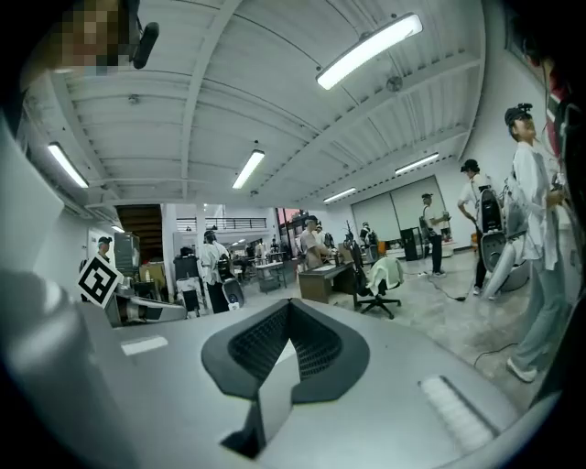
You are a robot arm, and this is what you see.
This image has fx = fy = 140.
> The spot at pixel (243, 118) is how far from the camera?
Looks like 1.53m.
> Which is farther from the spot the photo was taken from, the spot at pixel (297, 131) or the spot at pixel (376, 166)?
It would be the spot at pixel (376, 166).
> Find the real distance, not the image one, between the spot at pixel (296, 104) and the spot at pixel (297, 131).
My estimate is 0.51m.
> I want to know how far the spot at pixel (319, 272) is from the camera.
Roughly 1.80m.
